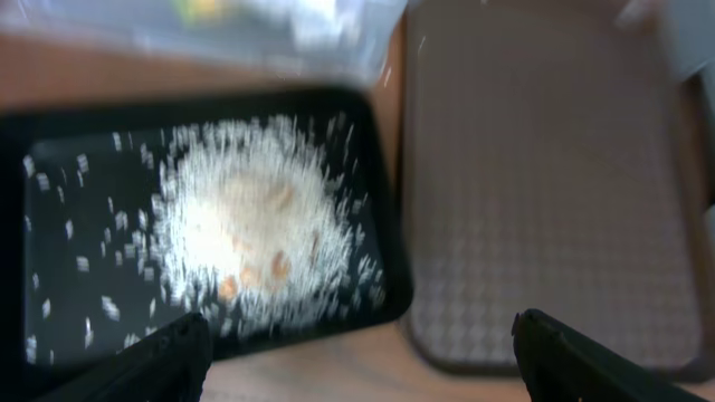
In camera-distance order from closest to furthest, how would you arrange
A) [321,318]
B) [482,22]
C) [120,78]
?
[321,318] → [120,78] → [482,22]

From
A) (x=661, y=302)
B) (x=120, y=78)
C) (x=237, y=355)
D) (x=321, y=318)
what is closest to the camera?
(x=237, y=355)

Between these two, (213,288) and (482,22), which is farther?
(482,22)

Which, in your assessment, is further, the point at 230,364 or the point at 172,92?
the point at 172,92

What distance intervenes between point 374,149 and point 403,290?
10.9cm

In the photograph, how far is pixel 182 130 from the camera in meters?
0.288

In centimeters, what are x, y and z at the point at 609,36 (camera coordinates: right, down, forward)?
(27.6, -18.3, 39.7)

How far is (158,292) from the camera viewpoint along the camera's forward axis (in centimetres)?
25.5

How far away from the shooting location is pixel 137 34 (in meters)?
0.300

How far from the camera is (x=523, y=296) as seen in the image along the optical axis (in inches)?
11.90

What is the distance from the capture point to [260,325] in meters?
0.262

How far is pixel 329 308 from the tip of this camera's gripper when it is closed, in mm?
185

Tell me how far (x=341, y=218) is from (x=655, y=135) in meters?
0.339

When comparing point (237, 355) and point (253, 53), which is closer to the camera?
point (237, 355)

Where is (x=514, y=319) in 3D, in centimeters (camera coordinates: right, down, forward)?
(12.6, 9.7, 29.6)

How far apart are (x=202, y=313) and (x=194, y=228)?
0.062 m

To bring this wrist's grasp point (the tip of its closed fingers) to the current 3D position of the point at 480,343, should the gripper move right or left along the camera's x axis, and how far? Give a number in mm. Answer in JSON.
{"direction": "right", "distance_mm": 96}

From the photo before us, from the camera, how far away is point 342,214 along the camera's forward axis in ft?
0.960

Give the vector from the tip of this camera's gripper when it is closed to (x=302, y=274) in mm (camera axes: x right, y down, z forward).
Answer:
(-43, 21, 180)

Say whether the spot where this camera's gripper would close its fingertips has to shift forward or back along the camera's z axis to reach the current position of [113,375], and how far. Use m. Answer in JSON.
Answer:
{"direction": "back", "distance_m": 0.031}

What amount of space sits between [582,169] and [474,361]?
0.685 ft

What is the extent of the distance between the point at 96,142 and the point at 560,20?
1.510ft

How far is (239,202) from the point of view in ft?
0.902

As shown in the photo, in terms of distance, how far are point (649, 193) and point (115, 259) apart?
0.468 m

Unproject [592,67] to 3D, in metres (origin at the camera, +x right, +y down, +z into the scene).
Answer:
(0.246, -0.143, 0.381)

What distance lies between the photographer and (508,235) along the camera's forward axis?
12.38 inches

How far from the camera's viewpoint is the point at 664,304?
12.67 inches
